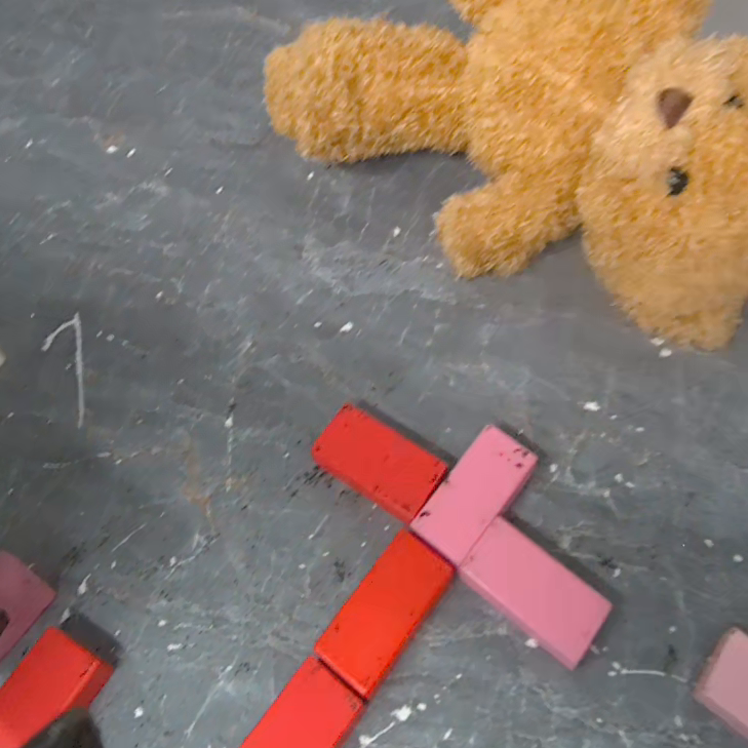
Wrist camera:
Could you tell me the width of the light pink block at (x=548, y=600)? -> 3.0 centimeters
